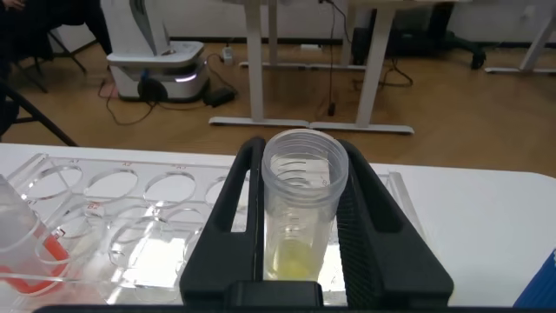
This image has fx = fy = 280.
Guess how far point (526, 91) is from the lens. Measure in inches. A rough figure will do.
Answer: 79 in
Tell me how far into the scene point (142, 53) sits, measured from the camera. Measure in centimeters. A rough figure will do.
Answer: 180 cm
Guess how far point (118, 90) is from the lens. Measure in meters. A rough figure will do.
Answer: 1.91 m
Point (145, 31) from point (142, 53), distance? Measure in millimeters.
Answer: 144 mm
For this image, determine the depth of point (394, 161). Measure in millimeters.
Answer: 1416 mm
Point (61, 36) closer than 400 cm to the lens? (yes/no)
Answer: yes
